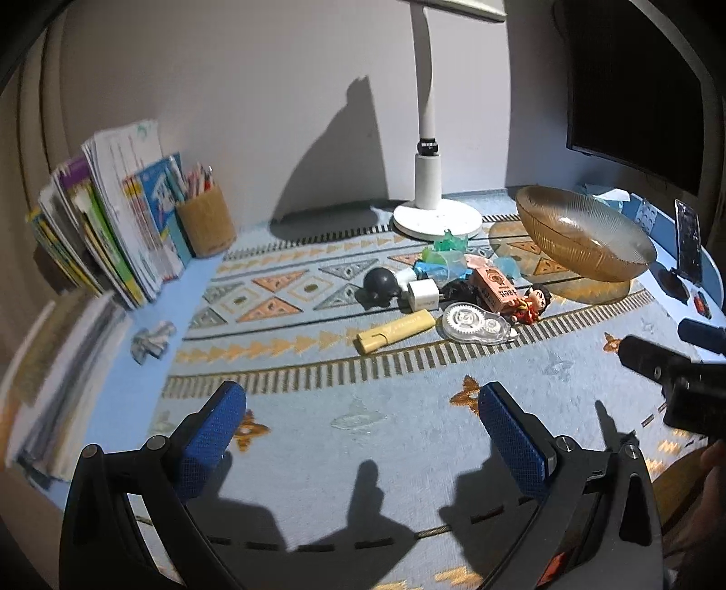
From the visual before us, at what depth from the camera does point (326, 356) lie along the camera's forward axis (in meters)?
0.27

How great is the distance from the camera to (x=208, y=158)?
0.42 m

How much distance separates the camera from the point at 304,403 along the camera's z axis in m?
0.23

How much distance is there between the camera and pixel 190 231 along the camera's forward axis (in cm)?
43.1

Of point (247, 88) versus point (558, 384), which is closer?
point (558, 384)

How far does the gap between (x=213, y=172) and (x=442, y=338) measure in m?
0.50

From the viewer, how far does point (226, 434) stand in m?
0.09

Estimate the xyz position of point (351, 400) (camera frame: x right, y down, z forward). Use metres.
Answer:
(-0.007, 0.082, 0.229)

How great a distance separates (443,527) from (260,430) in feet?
0.54

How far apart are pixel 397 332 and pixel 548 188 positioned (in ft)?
1.41

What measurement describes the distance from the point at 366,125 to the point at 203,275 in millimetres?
388

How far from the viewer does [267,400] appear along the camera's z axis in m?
0.23

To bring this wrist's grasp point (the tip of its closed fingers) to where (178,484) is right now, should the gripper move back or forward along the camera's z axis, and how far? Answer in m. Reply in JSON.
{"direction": "back", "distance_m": 0.076}

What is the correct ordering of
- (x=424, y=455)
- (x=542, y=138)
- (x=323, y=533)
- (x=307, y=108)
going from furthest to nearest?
(x=542, y=138)
(x=307, y=108)
(x=424, y=455)
(x=323, y=533)

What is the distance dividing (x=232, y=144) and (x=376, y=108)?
0.887ft

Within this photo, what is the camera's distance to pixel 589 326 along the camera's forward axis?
249 mm

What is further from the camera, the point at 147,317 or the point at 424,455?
the point at 147,317

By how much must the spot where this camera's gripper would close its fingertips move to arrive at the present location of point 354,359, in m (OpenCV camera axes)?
(-0.005, 0.018, 0.132)

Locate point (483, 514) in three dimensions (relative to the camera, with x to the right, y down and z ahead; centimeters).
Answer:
(8.7, 14.7, 13.9)

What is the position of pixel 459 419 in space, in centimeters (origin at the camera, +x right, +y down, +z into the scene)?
(8.0, 9.4, 20.2)

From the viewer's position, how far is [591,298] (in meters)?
0.28

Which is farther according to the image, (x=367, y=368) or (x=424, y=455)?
(x=367, y=368)

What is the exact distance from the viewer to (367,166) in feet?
1.59

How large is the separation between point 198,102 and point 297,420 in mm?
542

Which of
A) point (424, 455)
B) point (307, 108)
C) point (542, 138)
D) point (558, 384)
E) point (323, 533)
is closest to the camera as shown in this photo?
point (323, 533)

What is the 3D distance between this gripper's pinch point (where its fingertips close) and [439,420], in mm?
114

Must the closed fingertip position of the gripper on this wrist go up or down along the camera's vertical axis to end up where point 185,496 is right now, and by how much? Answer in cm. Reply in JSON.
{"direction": "down", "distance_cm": 2.3}
